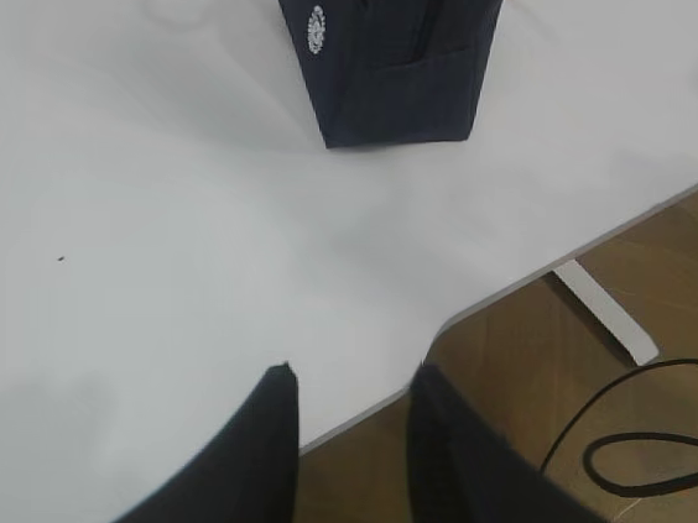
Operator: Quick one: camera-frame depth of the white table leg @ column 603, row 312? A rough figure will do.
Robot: Roughly 1.15 meters from the viewpoint.
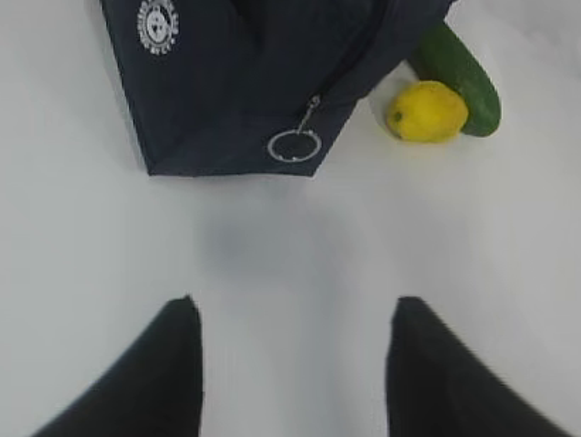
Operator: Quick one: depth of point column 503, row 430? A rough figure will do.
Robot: Roughly 0.08 meters from the viewpoint.
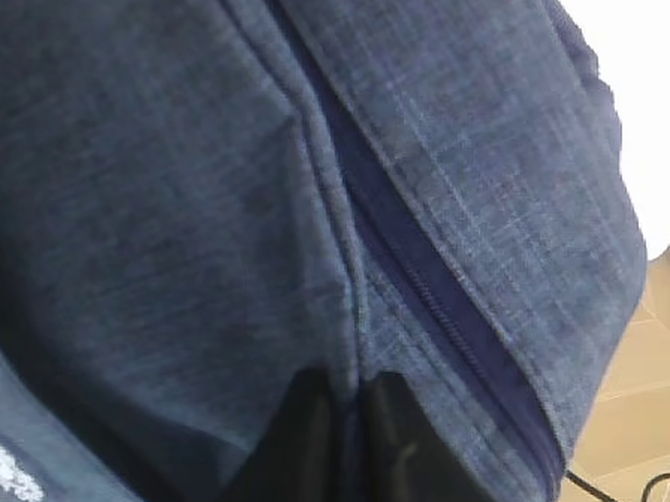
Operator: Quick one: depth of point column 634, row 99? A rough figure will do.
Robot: Roughly 0.48 meters from the viewpoint.
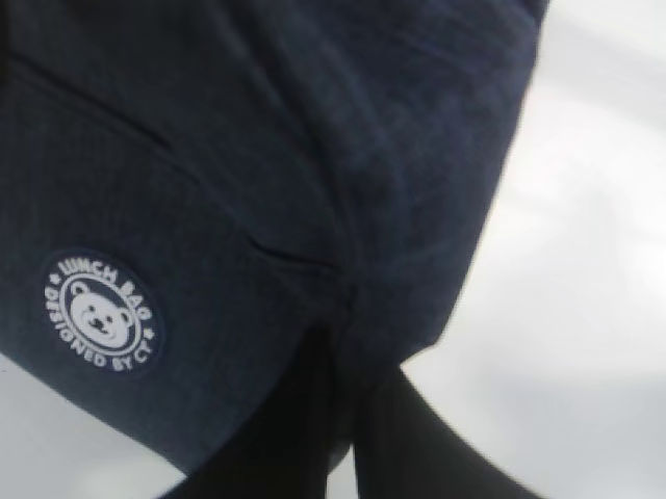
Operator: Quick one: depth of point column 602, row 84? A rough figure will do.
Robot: Roughly 0.31 meters from the viewpoint.
